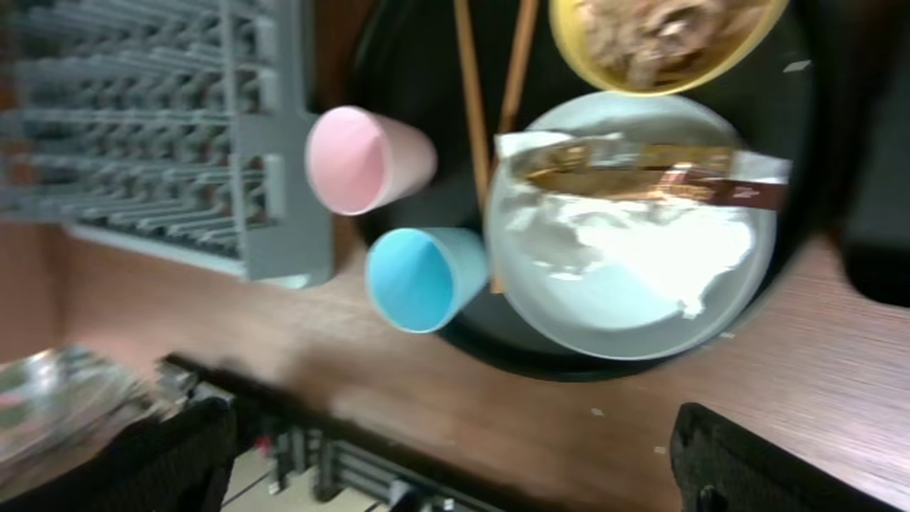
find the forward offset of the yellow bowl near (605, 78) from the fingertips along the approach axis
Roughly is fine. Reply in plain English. Along the tool axis, the yellow bowl near (605, 78) sits beyond the tool tip by 23 centimeters.
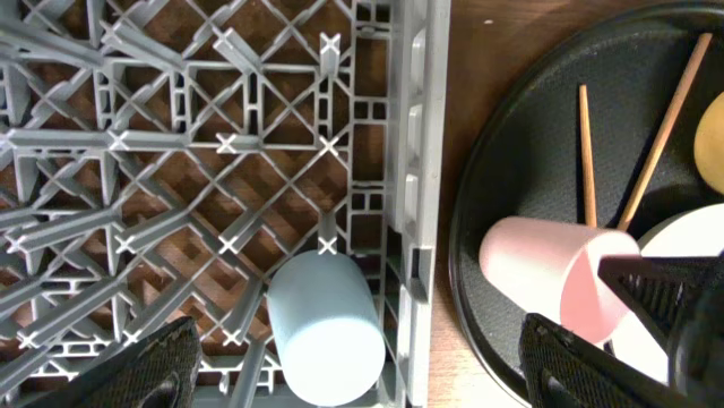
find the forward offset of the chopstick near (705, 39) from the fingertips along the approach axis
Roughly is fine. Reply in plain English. Along the tool axis, the chopstick near (705, 39) sits beyond the tool tip by 25 centimeters.
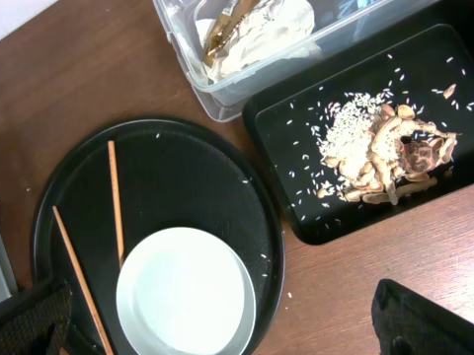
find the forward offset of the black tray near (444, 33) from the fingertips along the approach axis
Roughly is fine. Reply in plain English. Along the tool axis, the black tray near (444, 33) sits beyond the tool tip by 33 centimeters.
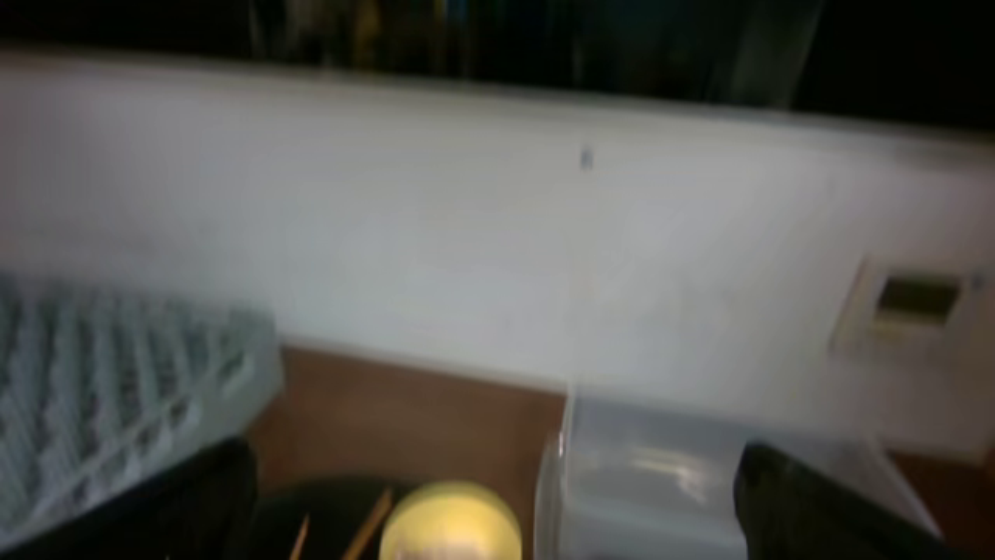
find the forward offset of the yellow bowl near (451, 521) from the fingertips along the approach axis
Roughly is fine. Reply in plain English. Along the tool axis, the yellow bowl near (451, 521) sits beyond the tool tip by 26 centimeters.
